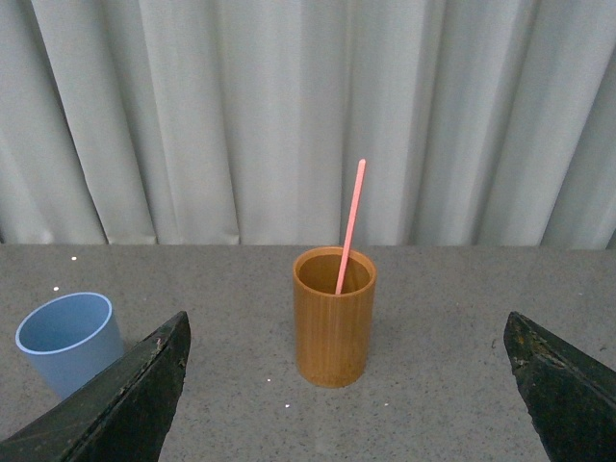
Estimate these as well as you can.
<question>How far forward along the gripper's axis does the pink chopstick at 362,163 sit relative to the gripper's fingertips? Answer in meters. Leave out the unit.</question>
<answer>0.301</answer>
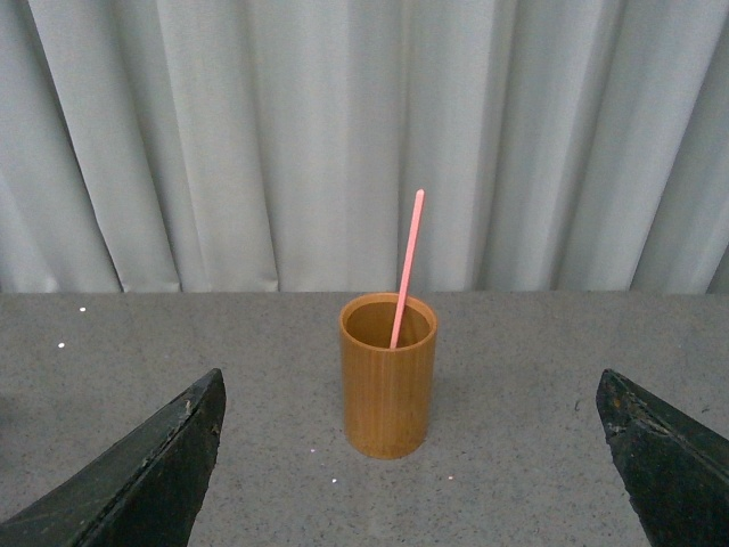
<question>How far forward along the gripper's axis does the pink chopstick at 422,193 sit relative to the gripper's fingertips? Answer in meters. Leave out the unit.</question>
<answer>0.307</answer>
